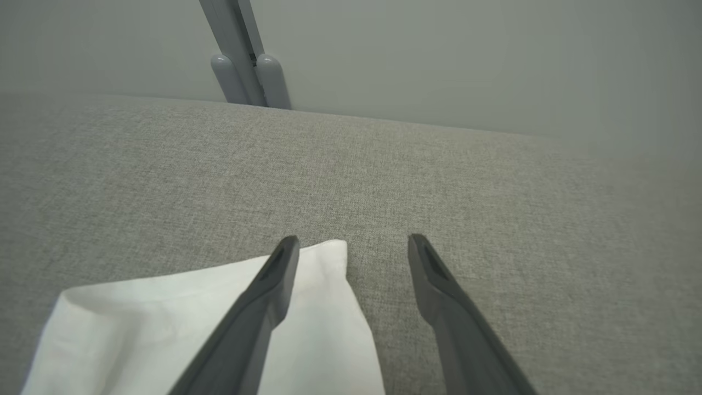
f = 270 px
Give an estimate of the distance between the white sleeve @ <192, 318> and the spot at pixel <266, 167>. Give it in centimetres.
I'd say 8 cm.
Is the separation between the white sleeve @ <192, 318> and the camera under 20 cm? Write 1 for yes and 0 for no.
1
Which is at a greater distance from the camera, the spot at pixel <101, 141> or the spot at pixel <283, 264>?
The spot at pixel <101, 141>.
